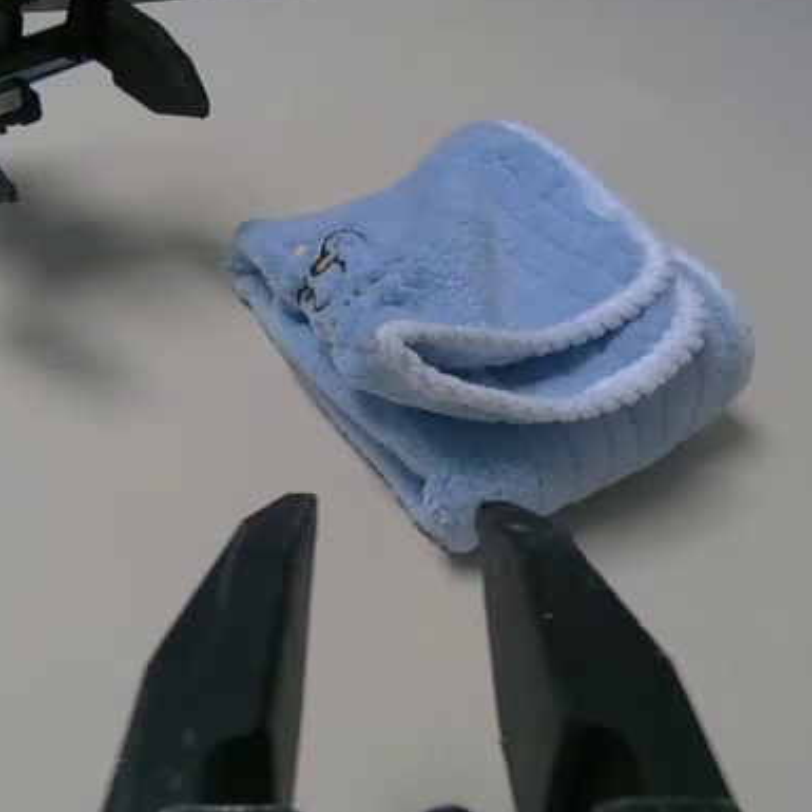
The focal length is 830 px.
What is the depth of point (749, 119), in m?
0.477
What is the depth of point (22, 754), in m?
0.203
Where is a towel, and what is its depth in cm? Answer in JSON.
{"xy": [500, 336], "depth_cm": 22.5}
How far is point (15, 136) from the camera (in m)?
0.444
